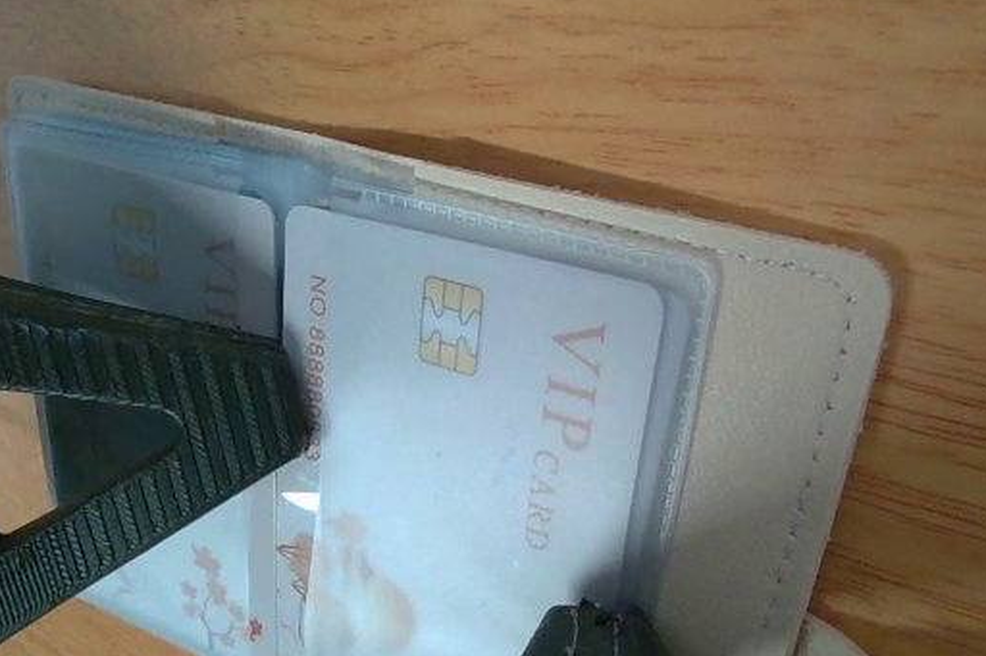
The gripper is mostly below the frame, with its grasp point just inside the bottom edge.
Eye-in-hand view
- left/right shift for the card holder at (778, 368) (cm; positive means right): +1.9
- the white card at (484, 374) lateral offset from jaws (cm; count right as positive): -1.4
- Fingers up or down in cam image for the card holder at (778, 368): up
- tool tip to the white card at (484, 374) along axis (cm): 1.1
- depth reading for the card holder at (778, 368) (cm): 7.9
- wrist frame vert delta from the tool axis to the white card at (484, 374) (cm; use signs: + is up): +3.3
